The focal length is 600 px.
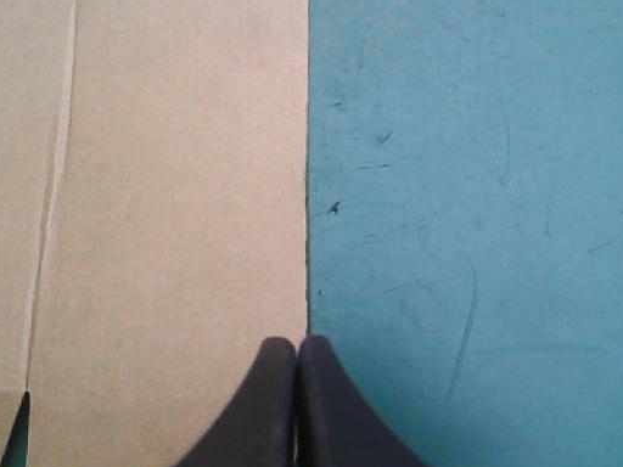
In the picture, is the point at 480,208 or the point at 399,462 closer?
the point at 399,462

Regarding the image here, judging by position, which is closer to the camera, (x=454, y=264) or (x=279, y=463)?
(x=279, y=463)

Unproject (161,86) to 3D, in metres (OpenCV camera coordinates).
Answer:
(-0.061, -0.059, 0.240)

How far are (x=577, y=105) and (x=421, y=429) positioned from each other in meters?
0.132

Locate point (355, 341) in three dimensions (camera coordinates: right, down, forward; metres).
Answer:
(0.016, 0.039, 0.217)

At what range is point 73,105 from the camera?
0.240m

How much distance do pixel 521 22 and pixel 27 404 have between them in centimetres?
23.4

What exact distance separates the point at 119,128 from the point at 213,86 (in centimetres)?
4.1

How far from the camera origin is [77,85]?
0.793ft

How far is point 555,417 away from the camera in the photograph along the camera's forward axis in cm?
20.8

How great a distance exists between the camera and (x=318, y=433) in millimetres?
85

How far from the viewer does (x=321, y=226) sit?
22.7cm

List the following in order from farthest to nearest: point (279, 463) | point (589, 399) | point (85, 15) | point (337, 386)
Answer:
point (85, 15), point (589, 399), point (337, 386), point (279, 463)

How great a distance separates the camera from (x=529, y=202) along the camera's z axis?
0.224 metres

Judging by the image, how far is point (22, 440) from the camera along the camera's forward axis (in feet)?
0.698

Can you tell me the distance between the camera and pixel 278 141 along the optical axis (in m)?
0.233

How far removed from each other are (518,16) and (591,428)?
153mm

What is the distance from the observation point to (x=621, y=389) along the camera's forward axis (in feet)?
0.685

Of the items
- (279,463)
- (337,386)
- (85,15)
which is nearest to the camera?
(279,463)

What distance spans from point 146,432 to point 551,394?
140mm

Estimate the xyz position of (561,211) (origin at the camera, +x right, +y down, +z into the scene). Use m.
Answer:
(0.090, -0.008, 0.222)

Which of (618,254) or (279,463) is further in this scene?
(618,254)

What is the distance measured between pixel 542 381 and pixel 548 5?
0.468 feet
